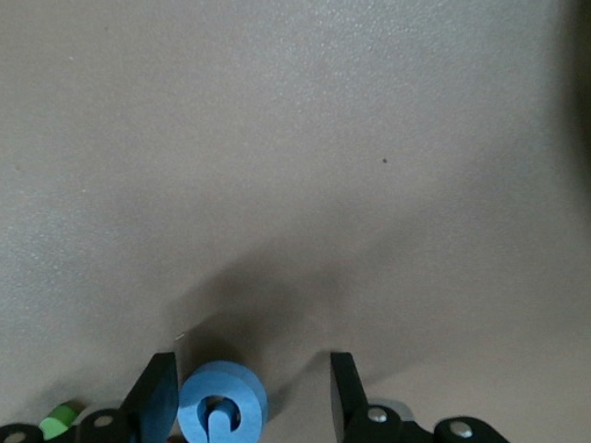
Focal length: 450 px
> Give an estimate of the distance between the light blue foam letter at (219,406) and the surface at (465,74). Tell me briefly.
Roughly 5.5 inches.
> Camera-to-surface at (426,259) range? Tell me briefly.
Close to 6.3 inches.
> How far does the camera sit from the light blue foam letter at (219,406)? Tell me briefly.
Somewhere near 6.2 inches.
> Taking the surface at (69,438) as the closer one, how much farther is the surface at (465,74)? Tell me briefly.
by 1.5 inches
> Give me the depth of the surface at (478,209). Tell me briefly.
The camera is 6.2 inches from the surface at (478,209).
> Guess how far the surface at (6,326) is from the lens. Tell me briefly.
The surface at (6,326) sits about 6.2 inches away.
